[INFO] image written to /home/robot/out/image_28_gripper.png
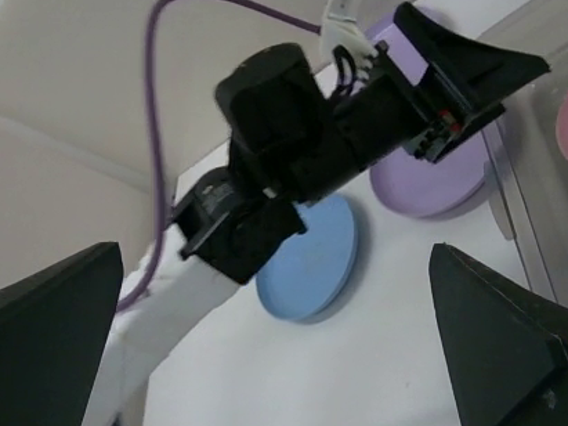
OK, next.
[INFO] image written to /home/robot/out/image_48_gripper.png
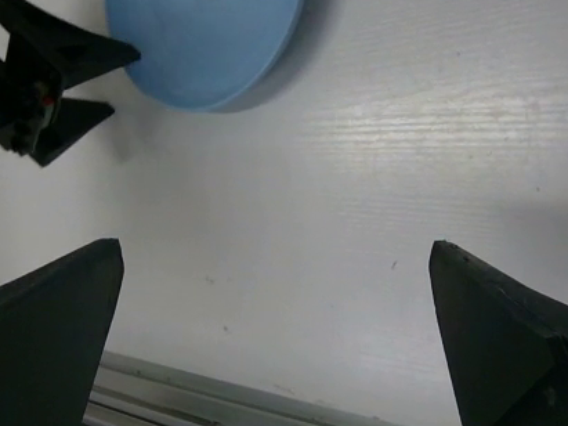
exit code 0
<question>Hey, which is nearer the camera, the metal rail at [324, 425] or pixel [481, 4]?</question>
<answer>pixel [481, 4]</answer>
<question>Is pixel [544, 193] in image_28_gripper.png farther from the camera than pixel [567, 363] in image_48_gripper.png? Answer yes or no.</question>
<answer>yes</answer>
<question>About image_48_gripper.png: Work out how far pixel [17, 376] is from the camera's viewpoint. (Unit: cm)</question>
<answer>9.8 centimeters</answer>
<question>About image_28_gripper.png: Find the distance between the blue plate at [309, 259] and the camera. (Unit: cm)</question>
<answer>79.8 centimeters</answer>
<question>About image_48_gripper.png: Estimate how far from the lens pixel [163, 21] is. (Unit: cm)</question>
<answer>43.6 centimeters</answer>
